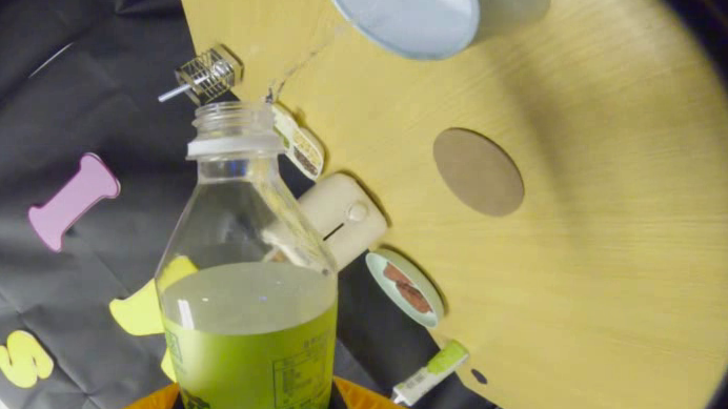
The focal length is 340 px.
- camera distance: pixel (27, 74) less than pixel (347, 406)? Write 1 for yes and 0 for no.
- 0
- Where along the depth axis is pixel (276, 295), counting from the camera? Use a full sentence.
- In this image, the depth of pixel (276, 295) is roughly 83 mm.
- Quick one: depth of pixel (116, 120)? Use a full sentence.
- From the look of it, pixel (116, 120) is 649 mm from the camera.
